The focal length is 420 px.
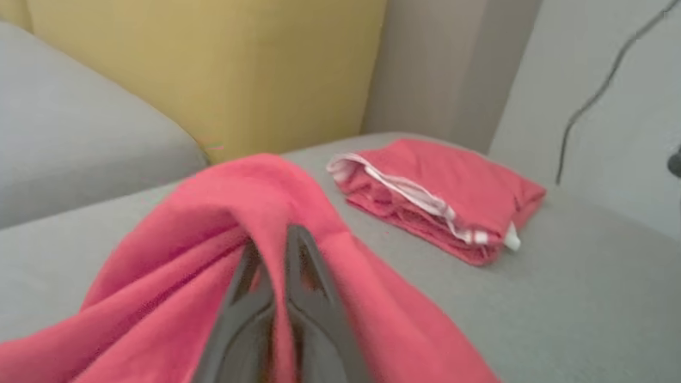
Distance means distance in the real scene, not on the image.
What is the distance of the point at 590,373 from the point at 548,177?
667 millimetres

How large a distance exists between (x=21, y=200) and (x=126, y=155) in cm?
14.7

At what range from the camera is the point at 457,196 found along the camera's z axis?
17.35 inches

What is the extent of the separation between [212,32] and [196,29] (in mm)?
44

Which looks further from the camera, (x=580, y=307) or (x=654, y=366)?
(x=580, y=307)

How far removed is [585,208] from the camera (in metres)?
0.54

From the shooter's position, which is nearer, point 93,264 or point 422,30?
point 93,264

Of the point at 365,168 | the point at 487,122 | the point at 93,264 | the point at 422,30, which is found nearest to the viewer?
the point at 93,264

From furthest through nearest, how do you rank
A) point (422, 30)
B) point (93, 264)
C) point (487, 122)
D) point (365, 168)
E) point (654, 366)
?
point (487, 122) > point (422, 30) > point (365, 168) > point (654, 366) > point (93, 264)

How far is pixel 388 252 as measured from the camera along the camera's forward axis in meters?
0.37

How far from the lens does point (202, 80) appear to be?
672 mm

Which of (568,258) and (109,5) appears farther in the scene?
(109,5)

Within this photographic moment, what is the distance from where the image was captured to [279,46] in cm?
61.2

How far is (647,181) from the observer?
792 millimetres

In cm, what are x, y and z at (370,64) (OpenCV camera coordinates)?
(5.3, -23.4, 79.3)

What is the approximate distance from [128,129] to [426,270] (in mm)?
484

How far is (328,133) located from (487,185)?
1.224 feet

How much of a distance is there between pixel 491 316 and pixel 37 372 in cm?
29.9

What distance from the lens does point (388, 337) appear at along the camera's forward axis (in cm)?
8.6

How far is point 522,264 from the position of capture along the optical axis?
0.40m

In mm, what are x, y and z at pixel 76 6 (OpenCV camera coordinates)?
(-639, -455, 939)

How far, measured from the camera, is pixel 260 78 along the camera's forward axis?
62.6 centimetres

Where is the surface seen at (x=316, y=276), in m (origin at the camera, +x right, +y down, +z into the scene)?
(-0.005, 0.017, 0.086)
